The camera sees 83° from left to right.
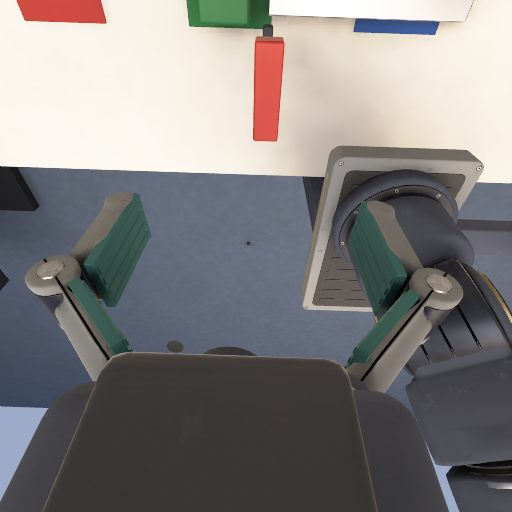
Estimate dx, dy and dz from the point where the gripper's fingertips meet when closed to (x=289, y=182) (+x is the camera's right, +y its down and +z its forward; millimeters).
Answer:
(166, -340, 1280)

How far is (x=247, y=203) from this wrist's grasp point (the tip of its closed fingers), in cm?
139.3

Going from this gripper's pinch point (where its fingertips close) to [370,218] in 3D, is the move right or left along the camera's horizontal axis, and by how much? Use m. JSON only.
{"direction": "right", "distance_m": 0.049}

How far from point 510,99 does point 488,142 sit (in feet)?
0.217

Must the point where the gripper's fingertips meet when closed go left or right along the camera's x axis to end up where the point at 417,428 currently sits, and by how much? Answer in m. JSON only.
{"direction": "right", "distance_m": 0.032}

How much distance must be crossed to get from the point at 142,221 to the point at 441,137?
0.536m

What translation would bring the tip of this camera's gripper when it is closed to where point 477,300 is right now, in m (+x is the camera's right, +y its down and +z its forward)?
(0.155, 0.048, 0.064)

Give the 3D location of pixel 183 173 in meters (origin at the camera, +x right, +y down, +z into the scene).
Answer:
(-0.348, -0.396, 1.395)

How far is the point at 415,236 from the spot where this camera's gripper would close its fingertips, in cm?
19.6

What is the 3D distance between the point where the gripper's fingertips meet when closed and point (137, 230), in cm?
5.0

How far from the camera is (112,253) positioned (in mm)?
105

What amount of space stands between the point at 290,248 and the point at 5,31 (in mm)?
1448

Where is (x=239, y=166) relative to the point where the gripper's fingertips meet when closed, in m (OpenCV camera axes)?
(-0.027, -0.145, 0.393)

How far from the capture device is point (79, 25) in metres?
0.393

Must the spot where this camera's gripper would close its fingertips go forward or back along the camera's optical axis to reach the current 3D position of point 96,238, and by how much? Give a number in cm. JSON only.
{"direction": "back", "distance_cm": 3.2}

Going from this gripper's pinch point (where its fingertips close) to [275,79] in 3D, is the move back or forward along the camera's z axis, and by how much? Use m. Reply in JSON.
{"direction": "forward", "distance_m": 0.112}

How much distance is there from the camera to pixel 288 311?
2.147 m

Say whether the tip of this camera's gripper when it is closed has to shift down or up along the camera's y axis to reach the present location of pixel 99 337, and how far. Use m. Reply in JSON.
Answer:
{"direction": "down", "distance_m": 0.039}

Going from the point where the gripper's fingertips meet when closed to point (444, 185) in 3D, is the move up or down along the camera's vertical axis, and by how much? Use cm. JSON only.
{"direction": "up", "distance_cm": 5.5}

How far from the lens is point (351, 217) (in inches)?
12.35
